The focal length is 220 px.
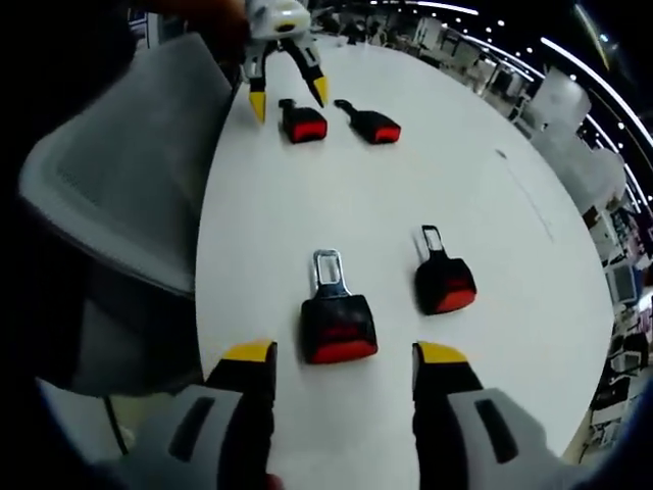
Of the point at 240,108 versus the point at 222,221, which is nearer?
the point at 222,221

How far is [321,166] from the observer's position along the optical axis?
0.24 m

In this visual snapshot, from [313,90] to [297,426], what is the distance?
38.7 centimetres

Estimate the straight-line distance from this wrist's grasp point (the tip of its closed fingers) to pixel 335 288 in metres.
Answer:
0.05

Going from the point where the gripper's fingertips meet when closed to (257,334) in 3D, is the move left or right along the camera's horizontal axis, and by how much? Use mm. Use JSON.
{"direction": "left", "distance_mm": 62}

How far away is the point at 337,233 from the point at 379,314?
0.273 feet

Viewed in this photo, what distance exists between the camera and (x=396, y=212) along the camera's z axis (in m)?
0.22

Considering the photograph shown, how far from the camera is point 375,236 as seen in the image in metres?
0.21

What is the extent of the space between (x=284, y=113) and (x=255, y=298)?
0.26 m

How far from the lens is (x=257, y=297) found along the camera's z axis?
16.2 cm

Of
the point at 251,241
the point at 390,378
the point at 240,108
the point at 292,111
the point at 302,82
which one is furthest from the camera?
the point at 302,82

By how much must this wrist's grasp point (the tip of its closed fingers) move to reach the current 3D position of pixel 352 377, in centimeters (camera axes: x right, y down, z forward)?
(1.0, 3.4, 1.8)

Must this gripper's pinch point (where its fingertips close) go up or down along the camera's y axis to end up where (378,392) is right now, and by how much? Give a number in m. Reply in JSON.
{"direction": "down", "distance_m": 0.049}

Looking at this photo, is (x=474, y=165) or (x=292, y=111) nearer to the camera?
(x=292, y=111)

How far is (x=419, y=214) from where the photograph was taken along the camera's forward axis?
229 mm

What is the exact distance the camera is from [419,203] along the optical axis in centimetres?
23.8

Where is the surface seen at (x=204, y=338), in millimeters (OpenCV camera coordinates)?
(-102, 69, 139)

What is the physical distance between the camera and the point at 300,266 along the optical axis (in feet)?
0.59

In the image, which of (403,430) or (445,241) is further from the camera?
(445,241)

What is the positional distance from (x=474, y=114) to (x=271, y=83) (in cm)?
65.7

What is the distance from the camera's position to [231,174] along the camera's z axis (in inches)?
8.67

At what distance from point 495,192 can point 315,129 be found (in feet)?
1.03

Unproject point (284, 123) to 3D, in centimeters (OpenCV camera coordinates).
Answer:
(-7.1, -18.2, 26.5)

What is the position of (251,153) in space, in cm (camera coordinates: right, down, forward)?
(-10.4, -12.3, 24.1)

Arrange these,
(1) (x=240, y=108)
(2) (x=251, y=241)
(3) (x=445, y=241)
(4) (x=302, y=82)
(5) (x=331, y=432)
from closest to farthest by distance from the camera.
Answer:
(5) (x=331, y=432) < (2) (x=251, y=241) < (3) (x=445, y=241) < (1) (x=240, y=108) < (4) (x=302, y=82)

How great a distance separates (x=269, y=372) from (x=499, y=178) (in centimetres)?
47.9

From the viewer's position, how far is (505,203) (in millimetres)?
284
